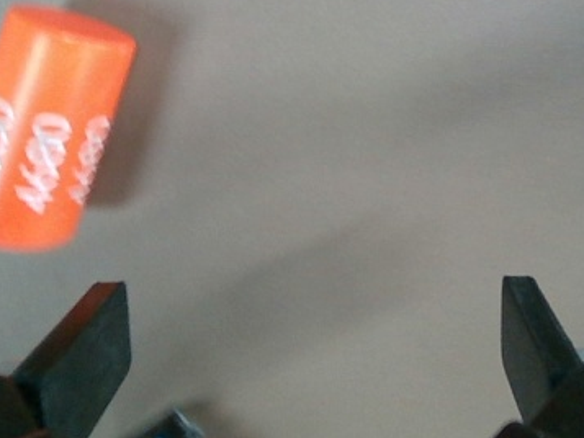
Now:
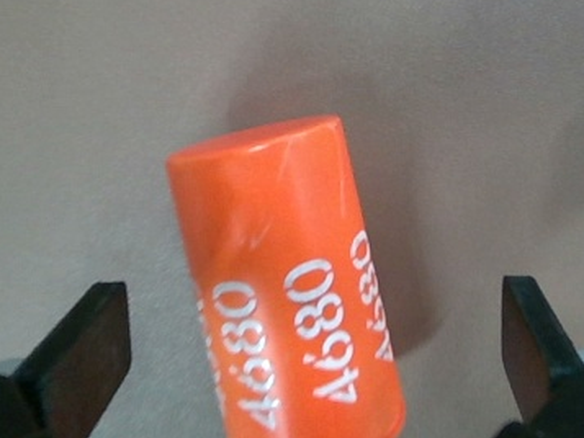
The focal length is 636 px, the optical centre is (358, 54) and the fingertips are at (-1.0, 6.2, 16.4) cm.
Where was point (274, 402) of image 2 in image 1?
out of view
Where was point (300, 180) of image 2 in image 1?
[83, 69]
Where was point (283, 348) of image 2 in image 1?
[12, 159]
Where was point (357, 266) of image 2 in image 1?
[90, 139]
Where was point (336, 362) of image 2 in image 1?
[41, 185]
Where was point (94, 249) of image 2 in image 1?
out of view
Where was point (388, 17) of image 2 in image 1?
[210, 0]
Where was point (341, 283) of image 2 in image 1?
[71, 143]
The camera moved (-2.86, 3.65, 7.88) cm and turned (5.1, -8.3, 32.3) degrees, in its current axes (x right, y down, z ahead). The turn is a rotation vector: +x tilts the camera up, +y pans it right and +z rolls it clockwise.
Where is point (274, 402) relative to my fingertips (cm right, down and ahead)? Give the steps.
Match in image 1: out of view, so can't triangulate
Depth by eye ≈ 14.5 cm
Right of the camera = (x - centre x) * depth / focal length = (274 - 358) * 14.5 / 636 = -1.9 cm
Down from the camera = (y - centre y) * depth / focal length = (402 - 54) * 14.5 / 636 = 7.9 cm
Offset = (right, down, depth) - fingertips = (-1.9, 7.9, 14.5) - (-1.0, 6.2, 16.4) = (-0.9, 1.7, -1.9) cm
Between the fingers? maybe
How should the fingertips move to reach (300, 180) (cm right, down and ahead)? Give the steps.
Match in image 1: (83, 69)
Lens distortion: small
Corrected for the turn = (83, 69) rotated by (-5.1, 8.3, -32.3) degrees = (242, 237)
Parallax in x = 242 - 300 = -58 px
Pixels from centre = 242 - 358 = -116 px
Depth = (focal length * move right - pixels from centre * move ahead) / parallax = (636 * (-2.86) - (-116) * 7.88) / (-58) = (-1818.96 - (-914.08)) / (-58) = -904.88 / (-58) = 15.6 cm
Right of the camera = (x - centre x) * depth / focal length = (300 - 358) * 15.6 / 636 = -1.4 cm
Down from the camera = (y - centre y) * depth / focal length = (180 - 54) * 15.6 / 636 = 3.1 cm
Offset = (right, down, depth) - fingertips = (-1.4, 3.1, 15.6) - (-1.0, 6.2, 16.4) = (-0.4, -3.1, -0.8) cm
Between the fingers? no
